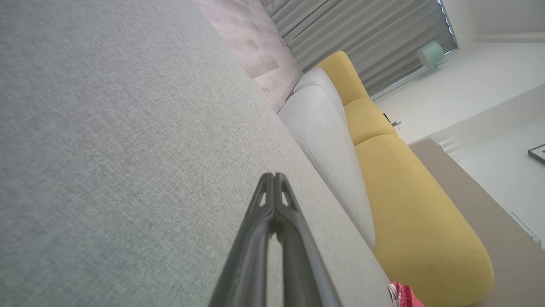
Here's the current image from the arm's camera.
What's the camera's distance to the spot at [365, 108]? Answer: approx. 7.1 feet
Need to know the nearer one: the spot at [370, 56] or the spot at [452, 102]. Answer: the spot at [452, 102]
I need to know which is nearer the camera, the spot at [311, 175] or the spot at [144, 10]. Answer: the spot at [144, 10]
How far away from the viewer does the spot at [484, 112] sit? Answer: approx. 5.0 feet
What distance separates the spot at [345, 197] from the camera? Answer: approx. 2.3 feet
